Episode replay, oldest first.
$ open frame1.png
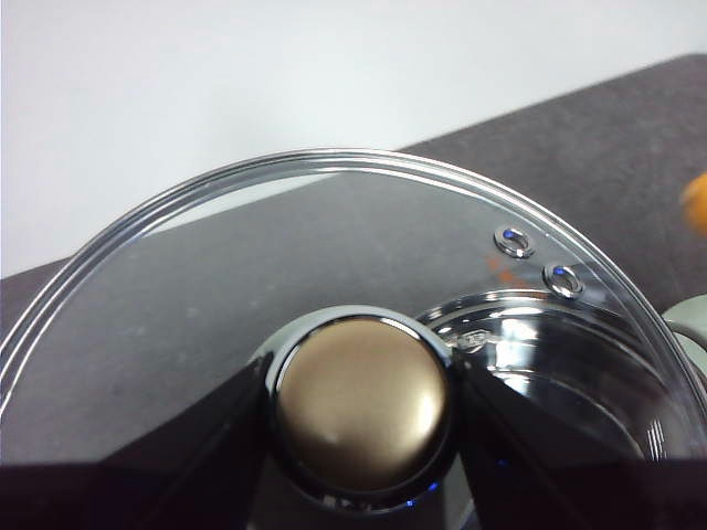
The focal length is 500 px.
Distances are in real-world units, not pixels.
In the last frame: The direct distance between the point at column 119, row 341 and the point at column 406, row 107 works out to 527 mm.
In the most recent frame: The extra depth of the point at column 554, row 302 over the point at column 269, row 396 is 79 mm.
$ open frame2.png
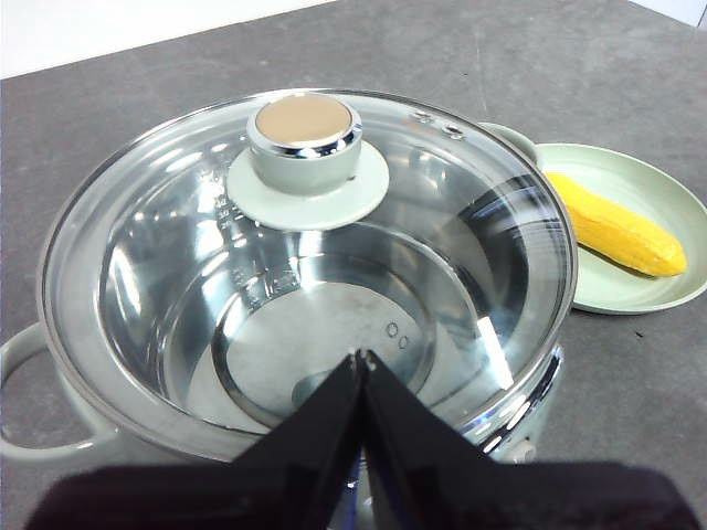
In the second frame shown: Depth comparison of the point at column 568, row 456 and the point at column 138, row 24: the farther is the point at column 138, row 24.
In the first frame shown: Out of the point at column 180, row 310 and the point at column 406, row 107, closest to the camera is the point at column 180, row 310.
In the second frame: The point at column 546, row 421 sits 321 mm from the camera.
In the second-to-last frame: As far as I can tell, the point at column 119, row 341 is 574 mm from the camera.
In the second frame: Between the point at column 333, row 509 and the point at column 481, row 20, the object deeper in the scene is the point at column 481, row 20.
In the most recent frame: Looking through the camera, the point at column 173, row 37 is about 695 mm away.
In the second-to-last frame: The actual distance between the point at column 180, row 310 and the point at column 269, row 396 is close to 517 mm.
